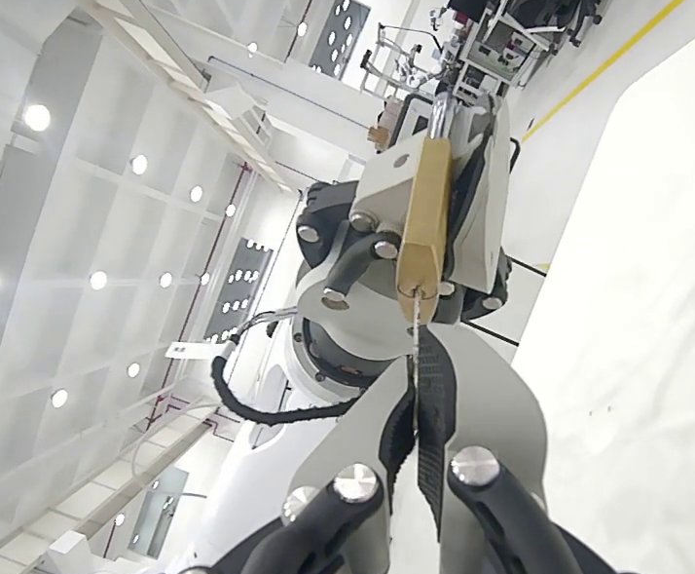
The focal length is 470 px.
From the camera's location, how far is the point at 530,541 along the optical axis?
6.6cm

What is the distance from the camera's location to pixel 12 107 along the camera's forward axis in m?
3.37

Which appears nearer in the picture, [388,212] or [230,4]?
[388,212]

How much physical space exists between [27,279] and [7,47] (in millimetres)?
1659

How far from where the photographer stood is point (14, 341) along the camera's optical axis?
3.92m

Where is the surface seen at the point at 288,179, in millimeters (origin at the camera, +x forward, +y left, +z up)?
(6416, 724, 1387)

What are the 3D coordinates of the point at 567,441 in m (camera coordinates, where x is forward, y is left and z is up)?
(0.352, -0.182, -0.124)

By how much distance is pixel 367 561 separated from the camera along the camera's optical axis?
0.260 ft

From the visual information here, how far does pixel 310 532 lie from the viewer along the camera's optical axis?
74 mm

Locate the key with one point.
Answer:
[416, 330]

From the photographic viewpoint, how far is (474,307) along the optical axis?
0.19m

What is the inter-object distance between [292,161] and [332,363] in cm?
639.0

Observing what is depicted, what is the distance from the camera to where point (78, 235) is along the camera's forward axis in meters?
4.32

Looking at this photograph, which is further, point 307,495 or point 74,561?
point 74,561

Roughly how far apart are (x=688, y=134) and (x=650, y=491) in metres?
0.29

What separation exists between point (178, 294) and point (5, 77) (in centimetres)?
323.8

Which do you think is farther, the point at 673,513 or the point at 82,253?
the point at 82,253

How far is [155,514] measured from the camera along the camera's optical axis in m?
5.45
